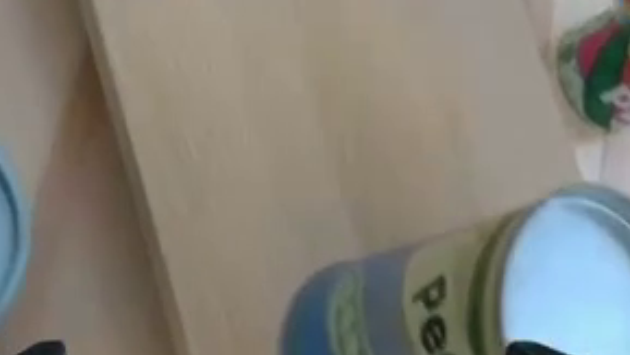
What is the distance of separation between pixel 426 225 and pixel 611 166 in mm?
188

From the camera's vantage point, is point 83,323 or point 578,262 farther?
point 83,323

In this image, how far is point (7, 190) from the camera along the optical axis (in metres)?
0.16

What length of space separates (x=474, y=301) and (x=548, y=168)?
6.46 inches

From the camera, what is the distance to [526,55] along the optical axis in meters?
0.32

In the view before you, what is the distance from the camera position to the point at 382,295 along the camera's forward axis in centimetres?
19.1

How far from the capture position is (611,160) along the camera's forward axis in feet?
1.35

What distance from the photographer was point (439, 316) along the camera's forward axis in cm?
16.9

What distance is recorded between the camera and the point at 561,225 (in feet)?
0.56

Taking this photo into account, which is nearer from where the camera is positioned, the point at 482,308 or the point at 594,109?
the point at 482,308

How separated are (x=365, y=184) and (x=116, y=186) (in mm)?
92

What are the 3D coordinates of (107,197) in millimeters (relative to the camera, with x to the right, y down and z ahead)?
(-77, 7, 255)

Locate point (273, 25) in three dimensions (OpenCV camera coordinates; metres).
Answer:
(-0.016, -0.054, 0.258)

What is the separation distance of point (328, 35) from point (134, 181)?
0.314 feet

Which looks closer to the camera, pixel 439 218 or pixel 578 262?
pixel 578 262

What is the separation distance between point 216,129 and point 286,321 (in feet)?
0.22

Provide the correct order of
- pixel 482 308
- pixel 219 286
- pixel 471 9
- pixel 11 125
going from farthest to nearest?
pixel 471 9 > pixel 11 125 > pixel 219 286 > pixel 482 308

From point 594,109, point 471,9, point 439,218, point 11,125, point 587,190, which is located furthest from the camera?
point 594,109

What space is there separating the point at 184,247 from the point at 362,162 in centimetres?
7.8

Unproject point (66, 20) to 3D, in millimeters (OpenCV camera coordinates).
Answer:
(-96, -60, 267)

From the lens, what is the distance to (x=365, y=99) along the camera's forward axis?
0.27 m

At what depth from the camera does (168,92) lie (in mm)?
229

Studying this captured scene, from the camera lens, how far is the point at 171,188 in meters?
0.22
